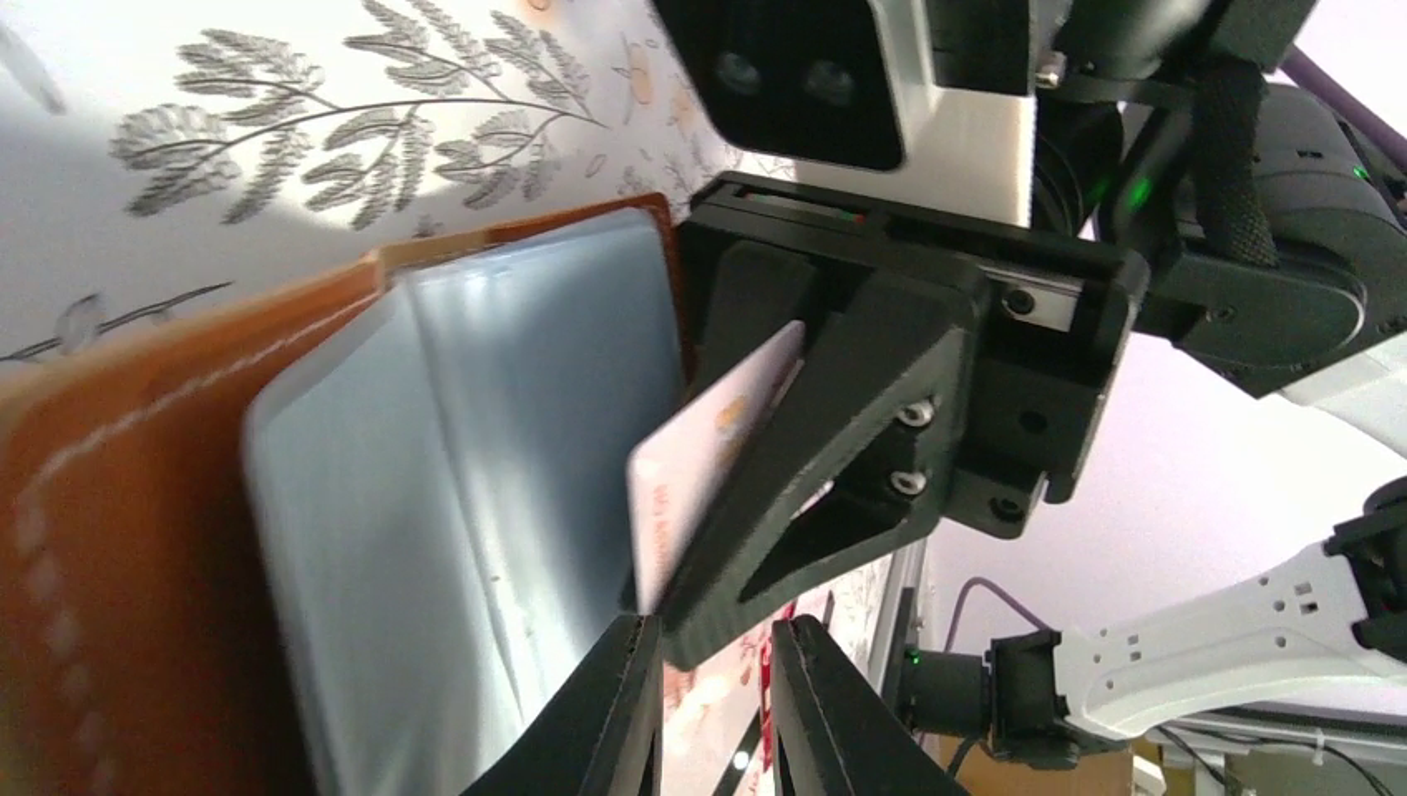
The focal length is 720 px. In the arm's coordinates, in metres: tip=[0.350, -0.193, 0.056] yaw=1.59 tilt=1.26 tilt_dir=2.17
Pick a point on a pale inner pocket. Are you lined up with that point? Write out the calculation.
Pale inner pocket: at (448, 465)
Spot straight below the gripper: (439, 630)
Offset right in the picture: about 0.000 m
Offset up in the picture: about 0.026 m
Picture right, in the arm's axes = (cos(yaw), sin(yaw)) = (cos(1.59), sin(1.59)) = (-0.019, 1.000)
Picture up, in the arm's axes = (-sin(yaw), cos(yaw)) = (-1.000, -0.019)
Move = offset right * picture right + offset up * picture up = 0.000 * (-0.019, 1.000) + 0.026 * (-1.000, -0.019) = (-0.026, 0.000) m
Target = tip + move = (0.350, -0.193) + (-0.026, 0.000) = (0.324, -0.193) m
Length of the move = sqrt((-0.026)^2 + 0.000^2) = 0.026 m
Lined up (within 0.02 m)? 0.026 >= 0.02, so no
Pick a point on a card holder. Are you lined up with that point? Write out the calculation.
Card holder: at (150, 564)
Spot straight below the gripper: (439, 630)
Offset right in the picture: about -0.043 m
Offset up in the picture: about 0.015 m
Picture right, in the arm's axes = (cos(yaw), sin(yaw)) = (cos(1.59), sin(1.59)) = (-0.019, 1.000)
Picture up, in the arm's axes = (-sin(yaw), cos(yaw)) = (-1.000, -0.019)
Move = offset right * picture right + offset up * picture up = -0.043 * (-0.019, 1.000) + 0.015 * (-1.000, -0.019) = (-0.014, -0.043) m
Target = tip + move = (0.350, -0.193) + (-0.014, -0.043) = (0.336, -0.236) m
Length of the move = sqrt((-0.014)^2 + (-0.043)^2) = 0.045 m
Lined up (within 0.02 m)? 0.045 >= 0.02, so no
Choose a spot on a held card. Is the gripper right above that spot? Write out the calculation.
Held card: at (705, 440)
Spot straight below the gripper: (439, 630)
Offset right in the picture: about 0.018 m
Offset up in the picture: about 0.030 m
Picture right, in the arm's axes = (cos(yaw), sin(yaw)) = (cos(1.59), sin(1.59)) = (-0.019, 1.000)
Picture up, in the arm's axes = (-sin(yaw), cos(yaw)) = (-1.000, -0.019)
Move = offset right * picture right + offset up * picture up = 0.018 * (-0.019, 1.000) + 0.030 * (-1.000, -0.019) = (-0.030, 0.017) m
Target = tip + move = (0.350, -0.193) + (-0.030, 0.017) = (0.320, -0.176) m
Length of the move = sqrt((-0.030)^2 + 0.017^2) = 0.034 m
Lined up (within 0.02 m)? 0.034 >= 0.02, so no
